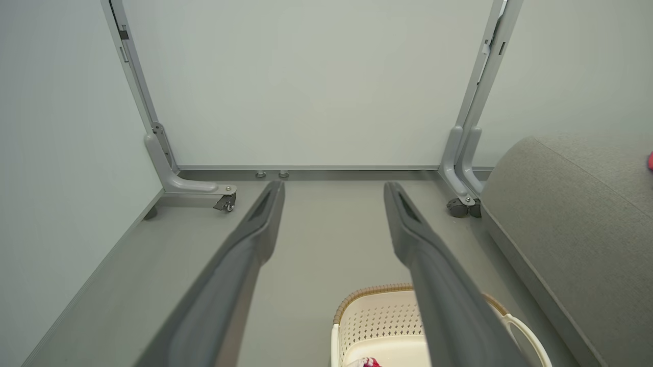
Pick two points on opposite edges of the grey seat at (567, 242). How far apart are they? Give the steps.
Physical size ≈ 41.5 cm
Edges: (567, 136), (567, 343)
Size in the image = 343 - 136 = 207 px
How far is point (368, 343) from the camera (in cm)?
47.8
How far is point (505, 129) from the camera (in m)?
0.838
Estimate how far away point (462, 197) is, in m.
0.789
